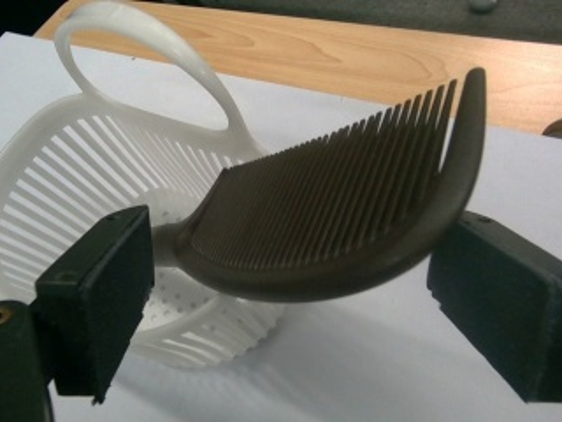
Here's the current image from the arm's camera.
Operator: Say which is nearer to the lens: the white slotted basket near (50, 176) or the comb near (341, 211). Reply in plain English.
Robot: The comb, it seems.
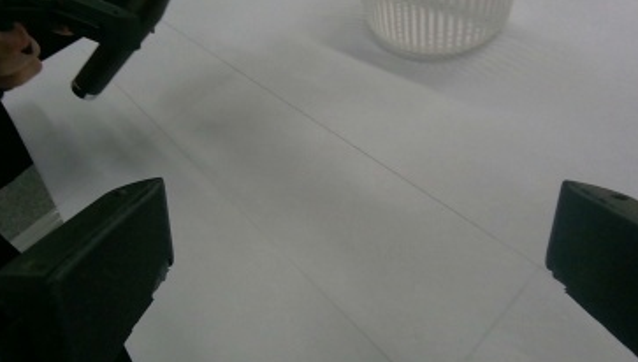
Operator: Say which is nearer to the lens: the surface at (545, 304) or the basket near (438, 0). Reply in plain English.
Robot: The surface at (545, 304), it seems.
